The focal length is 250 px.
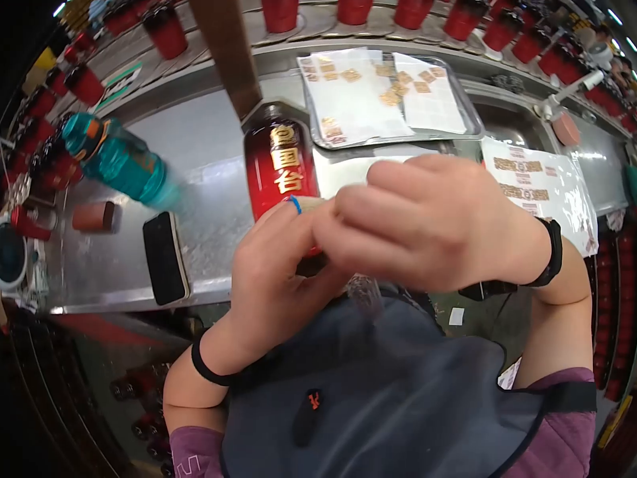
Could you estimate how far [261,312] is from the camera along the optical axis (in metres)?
0.161

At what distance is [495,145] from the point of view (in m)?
0.385

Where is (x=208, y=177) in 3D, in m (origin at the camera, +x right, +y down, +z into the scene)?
(-0.195, -0.106, 0.390)

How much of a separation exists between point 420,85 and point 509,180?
0.278 m

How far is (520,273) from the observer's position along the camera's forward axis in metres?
0.132

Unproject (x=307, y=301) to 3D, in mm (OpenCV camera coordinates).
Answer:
(-8, 44, 168)

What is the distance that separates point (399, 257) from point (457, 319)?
113.4 centimetres

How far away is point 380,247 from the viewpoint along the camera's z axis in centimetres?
10.7

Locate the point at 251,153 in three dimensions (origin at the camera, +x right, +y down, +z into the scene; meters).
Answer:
(-0.080, -0.098, 0.267)

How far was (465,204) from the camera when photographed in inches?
3.89

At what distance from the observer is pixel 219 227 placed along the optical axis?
0.374 meters

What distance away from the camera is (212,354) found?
0.669 feet

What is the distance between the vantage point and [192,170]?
15.32 inches

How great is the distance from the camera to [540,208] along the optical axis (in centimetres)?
37.6
